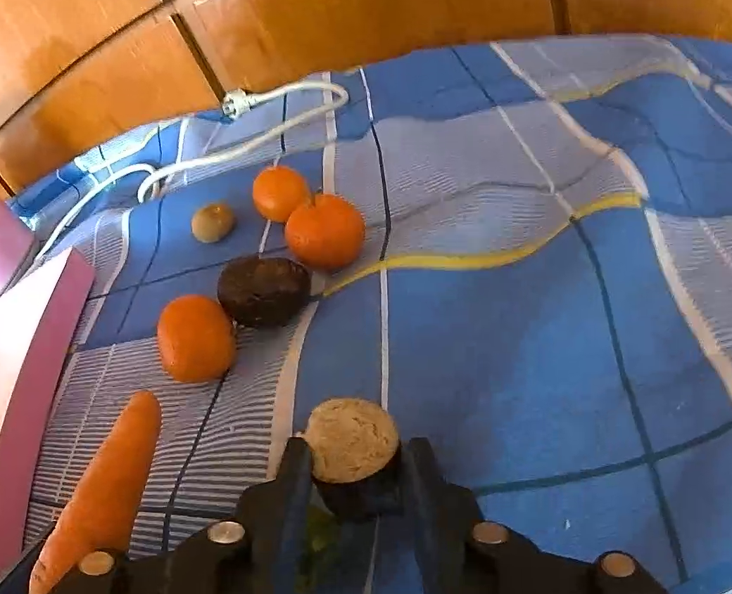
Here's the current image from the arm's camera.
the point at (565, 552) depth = 0.098 metres
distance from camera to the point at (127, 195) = 0.387 metres
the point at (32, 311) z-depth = 0.294 metres
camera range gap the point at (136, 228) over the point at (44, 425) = 0.109 metres
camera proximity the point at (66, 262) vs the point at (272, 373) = the point at (272, 373)
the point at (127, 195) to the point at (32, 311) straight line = 0.154 metres
